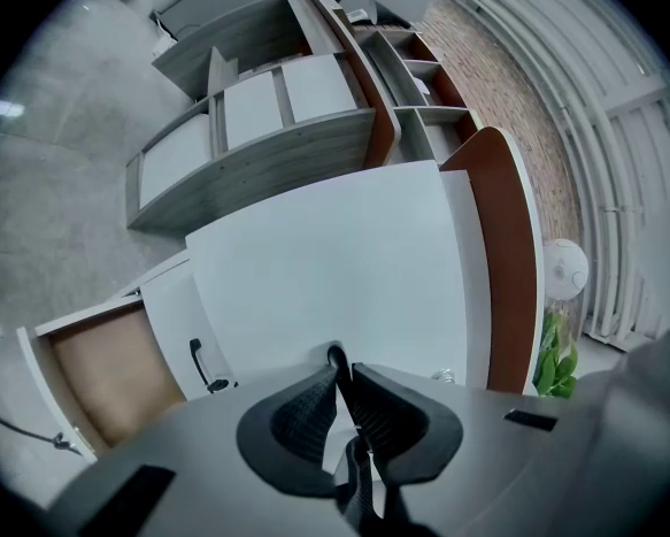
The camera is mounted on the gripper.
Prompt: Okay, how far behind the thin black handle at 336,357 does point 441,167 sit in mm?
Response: 84 millimeters.

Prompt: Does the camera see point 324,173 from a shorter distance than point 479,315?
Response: No.

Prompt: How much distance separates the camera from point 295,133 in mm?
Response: 294 millimeters.

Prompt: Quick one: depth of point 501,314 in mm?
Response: 137 millimeters.

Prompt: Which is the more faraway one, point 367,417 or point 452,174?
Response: Point 452,174.

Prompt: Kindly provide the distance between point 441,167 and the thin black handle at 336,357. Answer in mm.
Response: 248 millimeters.

